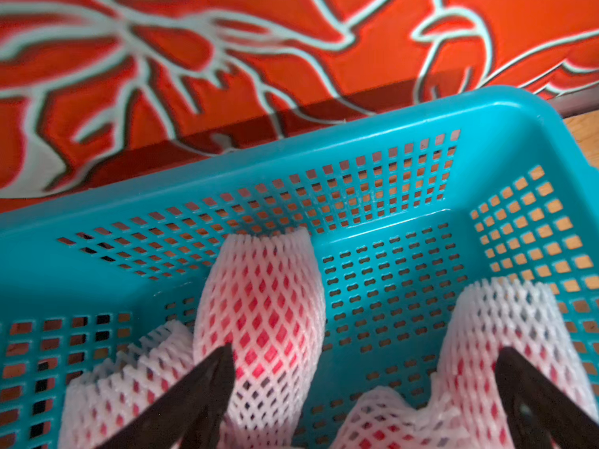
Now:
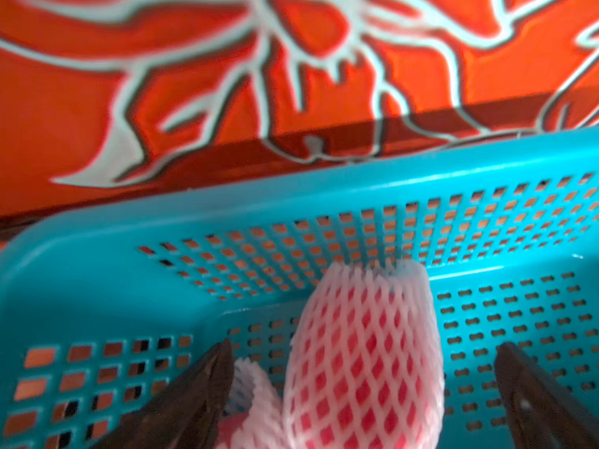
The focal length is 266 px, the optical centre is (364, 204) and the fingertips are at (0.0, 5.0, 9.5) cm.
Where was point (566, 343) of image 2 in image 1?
[438, 278]
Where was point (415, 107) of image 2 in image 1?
[300, 101]
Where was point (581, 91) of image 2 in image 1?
[440, 75]
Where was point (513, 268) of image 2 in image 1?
[399, 226]
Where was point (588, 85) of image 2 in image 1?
[443, 70]
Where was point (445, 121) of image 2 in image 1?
[333, 110]
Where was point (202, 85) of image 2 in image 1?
[100, 101]
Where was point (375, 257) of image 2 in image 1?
[275, 228]
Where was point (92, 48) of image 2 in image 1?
out of view
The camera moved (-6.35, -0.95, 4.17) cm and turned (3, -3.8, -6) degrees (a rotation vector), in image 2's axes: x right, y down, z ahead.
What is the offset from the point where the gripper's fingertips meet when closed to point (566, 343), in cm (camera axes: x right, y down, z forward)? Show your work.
Same point in image 1: (438, 278)
Lens distortion: small
Corrected for the turn = (438, 278) rotated by (-3, 3.8, 6) degrees = (450, 304)
Parallax in x = 450 − 566 = -116 px
Pixels from centre = 450 − 364 = 86 px
Depth = (focal length × move right − pixels from centre × move ahead) ÷ parallax = (266 × (-6.35) − 86 × 4.17) ÷ (-116) = (-1689.1 − 358.62) ÷ (-116) = -2047.72 ÷ (-116) = 17.7 cm
Right of the camera ≈ 13.4 cm
Down from the camera ≈ 8.7 cm
From the fingertips = (right, down, depth) − fingertips = (13.4, 8.7, 17.7) − (0.0, 5.0, 9.5) = (13.4, 3.7, 8.2) cm
Between the fingers? no
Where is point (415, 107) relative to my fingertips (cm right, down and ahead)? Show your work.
Same point in image 1: (300, 101)
Lens distortion: small
Corrected for the turn = (300, 101) rotated by (-3, 3.8, 6) degrees = (329, 113)
Parallax in x = 329 − 415 = -86 px
Pixels from centre = 329 − 364 = -35 px
Depth = (focal length × move right − pixels from centre × move ahead) ÷ parallax = (266 × (-6.35) − (-35) × 4.17) ÷ (-86) = (-1689.1 − (-145.95)) ÷ (-86) = -1543.15 ÷ (-86) = 17.9 cm
Right of the camera ≈ 3.4 cm
Down from the camera ≈ -6.1 cm
From the fingertips = (right, down, depth) − fingertips = (3.4, -6.1, 17.9) − (0.0, 5.0, 9.5) = (3.4, -11.1, 8.4) cm
Between the fingers? no
